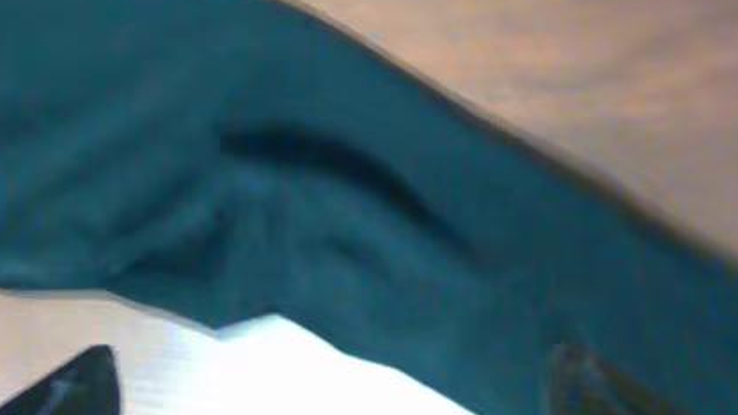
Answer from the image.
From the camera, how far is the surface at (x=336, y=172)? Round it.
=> 29 cm
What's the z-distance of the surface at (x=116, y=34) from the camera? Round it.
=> 30 cm
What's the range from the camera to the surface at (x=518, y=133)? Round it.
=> 27 cm
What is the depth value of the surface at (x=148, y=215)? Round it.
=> 32 cm
